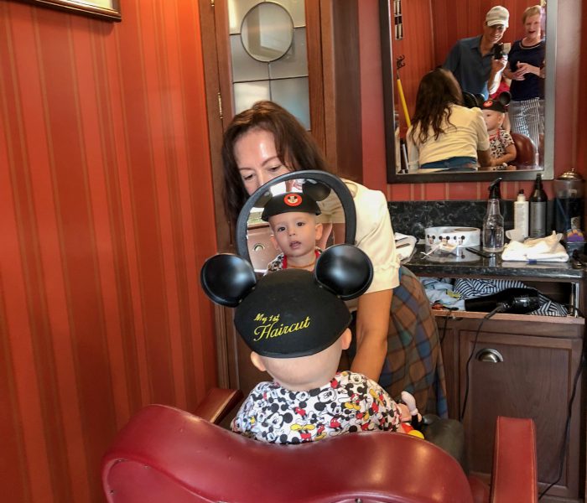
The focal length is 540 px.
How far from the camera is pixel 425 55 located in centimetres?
230

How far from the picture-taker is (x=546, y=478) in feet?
6.34

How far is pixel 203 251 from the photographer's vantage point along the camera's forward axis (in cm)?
222

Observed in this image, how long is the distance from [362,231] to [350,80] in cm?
137

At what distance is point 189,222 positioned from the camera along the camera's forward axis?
6.95 ft

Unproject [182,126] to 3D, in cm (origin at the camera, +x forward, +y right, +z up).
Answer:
(206, -43, 48)

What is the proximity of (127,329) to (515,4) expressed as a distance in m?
1.91

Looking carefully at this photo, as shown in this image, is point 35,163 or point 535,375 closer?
point 35,163

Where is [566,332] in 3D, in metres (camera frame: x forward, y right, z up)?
(1.82, 0.93, -0.27)

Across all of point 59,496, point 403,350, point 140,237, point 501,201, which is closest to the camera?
point 403,350

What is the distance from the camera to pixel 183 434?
564mm

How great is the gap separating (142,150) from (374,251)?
104 centimetres

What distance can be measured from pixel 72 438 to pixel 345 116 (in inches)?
60.5

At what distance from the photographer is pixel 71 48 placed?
1520mm

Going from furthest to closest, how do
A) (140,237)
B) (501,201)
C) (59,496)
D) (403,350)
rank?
1. (501,201)
2. (140,237)
3. (59,496)
4. (403,350)

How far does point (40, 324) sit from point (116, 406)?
43 cm

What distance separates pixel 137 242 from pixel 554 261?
4.74 feet

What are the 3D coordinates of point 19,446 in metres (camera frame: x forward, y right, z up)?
(1.37, -0.70, -0.50)

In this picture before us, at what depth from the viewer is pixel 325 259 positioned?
2.30 ft

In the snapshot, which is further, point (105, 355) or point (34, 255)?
point (105, 355)

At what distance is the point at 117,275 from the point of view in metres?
1.72

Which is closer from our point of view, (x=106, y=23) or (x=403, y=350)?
(x=403, y=350)

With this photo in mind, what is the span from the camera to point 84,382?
1579mm
